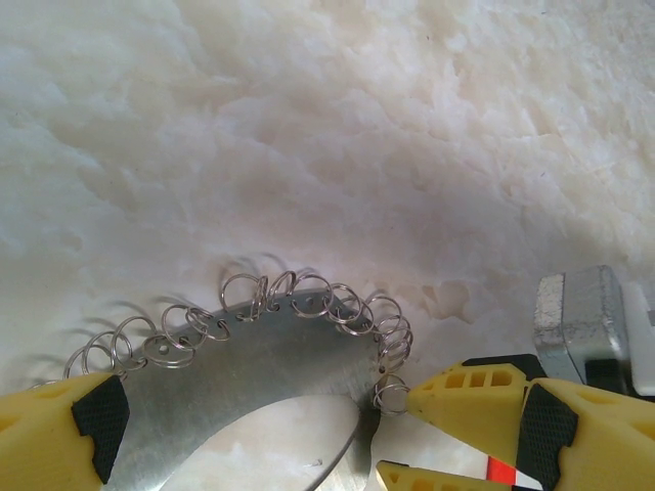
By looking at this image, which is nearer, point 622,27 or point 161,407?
point 161,407

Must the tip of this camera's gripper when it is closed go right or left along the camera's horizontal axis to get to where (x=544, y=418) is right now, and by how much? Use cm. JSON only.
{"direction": "right", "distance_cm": 4.8}

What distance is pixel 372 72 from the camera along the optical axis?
0.892ft

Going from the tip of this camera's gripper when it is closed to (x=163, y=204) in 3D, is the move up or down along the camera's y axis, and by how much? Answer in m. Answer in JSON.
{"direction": "up", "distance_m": 0.056}

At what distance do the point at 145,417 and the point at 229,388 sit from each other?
3.9 centimetres

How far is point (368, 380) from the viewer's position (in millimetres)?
229

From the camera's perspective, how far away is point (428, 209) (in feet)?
0.891

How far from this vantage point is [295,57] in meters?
0.247

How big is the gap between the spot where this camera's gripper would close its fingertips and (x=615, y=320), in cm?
8.8

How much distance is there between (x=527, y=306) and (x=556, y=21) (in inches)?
11.35

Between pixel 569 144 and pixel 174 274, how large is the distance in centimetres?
35.4

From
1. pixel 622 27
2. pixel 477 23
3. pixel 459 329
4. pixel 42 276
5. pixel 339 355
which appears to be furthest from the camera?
pixel 622 27

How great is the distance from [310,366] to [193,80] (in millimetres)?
166

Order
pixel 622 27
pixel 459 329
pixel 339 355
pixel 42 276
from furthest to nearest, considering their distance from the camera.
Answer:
pixel 622 27
pixel 459 329
pixel 339 355
pixel 42 276

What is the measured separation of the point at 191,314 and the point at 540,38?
0.392m

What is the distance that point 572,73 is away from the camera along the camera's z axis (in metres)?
0.383

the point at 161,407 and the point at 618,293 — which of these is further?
the point at 161,407

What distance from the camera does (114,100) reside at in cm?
19.6

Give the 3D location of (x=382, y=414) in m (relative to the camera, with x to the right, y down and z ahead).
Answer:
(0.035, 0.094, 0.228)

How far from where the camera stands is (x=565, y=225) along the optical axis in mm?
335

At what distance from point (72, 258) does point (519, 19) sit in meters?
0.403

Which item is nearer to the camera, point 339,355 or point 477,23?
point 339,355

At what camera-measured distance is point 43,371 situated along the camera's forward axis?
0.164m

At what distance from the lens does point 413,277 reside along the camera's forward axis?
0.256 meters

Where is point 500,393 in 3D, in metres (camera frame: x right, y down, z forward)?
(0.084, 0.067, 0.186)

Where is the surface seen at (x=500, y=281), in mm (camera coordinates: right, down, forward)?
(130, 24, 289)

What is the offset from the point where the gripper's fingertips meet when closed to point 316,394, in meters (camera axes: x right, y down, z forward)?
(-0.003, 0.043, 0.120)
